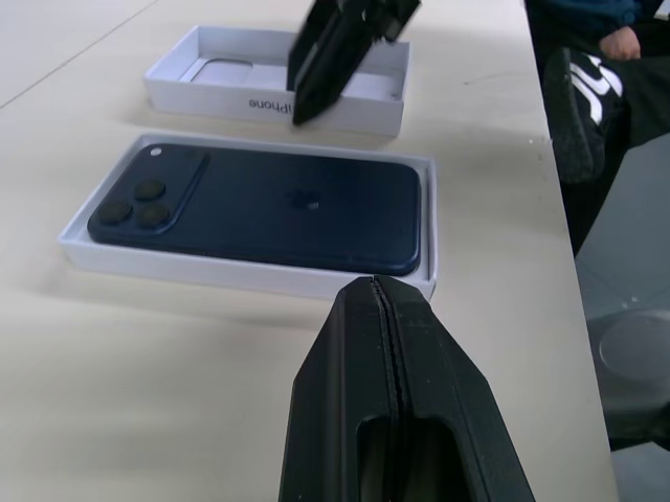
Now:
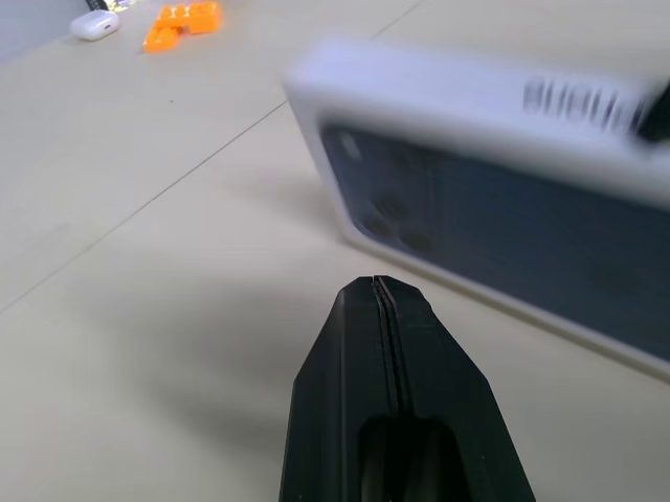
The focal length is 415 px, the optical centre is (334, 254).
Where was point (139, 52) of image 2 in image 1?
out of view
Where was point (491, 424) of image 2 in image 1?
on the gripper
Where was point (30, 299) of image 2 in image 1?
out of view
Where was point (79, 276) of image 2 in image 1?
out of view
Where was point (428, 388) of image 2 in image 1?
on the gripper
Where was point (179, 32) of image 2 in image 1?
out of view
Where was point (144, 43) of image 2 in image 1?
out of view
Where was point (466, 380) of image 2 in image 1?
on the gripper
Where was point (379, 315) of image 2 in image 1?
on the gripper
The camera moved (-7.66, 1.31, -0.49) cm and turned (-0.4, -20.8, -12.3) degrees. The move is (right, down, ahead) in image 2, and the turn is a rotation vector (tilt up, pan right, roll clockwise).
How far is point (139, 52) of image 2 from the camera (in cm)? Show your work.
In image 1: out of view, so can't triangulate
Depth: about 40.3 cm
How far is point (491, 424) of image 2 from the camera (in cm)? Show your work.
In image 1: it moves with the camera, so can't triangulate
Depth: about 6.0 cm
